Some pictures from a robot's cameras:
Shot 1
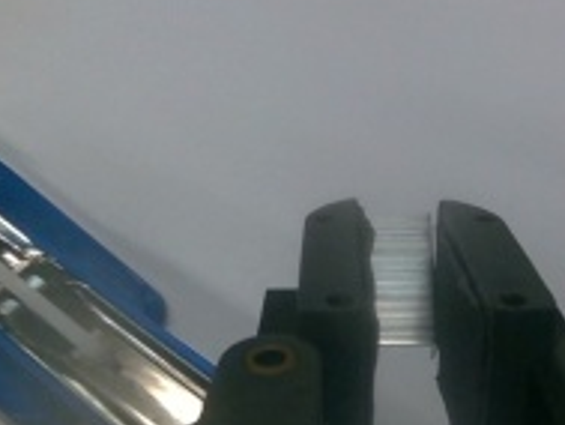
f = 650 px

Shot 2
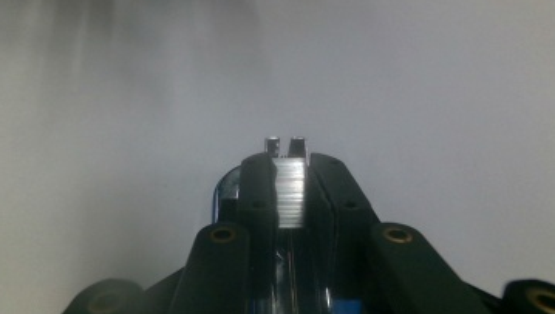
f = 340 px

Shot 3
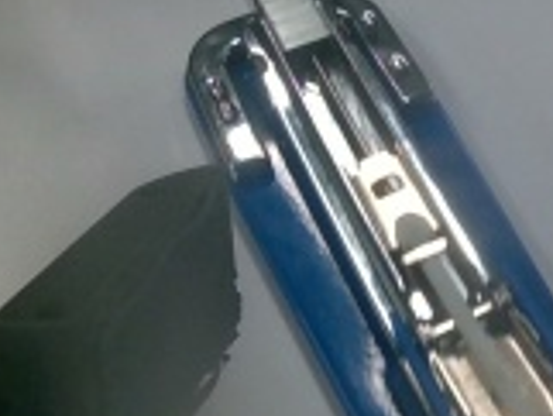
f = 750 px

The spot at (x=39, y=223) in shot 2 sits 13.9cm from the camera.
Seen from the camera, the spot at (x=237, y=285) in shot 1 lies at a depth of 19.3cm.
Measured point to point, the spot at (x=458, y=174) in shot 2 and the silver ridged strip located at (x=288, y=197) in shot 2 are 10.8cm apart.
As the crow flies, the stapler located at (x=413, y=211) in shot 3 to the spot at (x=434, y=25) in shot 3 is 8.7cm.
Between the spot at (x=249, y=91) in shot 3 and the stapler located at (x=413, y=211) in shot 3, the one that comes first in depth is the stapler located at (x=413, y=211) in shot 3.
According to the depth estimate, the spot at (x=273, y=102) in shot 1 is 23.5cm from the camera.
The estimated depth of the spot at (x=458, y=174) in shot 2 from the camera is 16.2cm.
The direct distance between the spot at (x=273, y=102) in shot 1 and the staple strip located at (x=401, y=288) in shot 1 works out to 15.2cm.
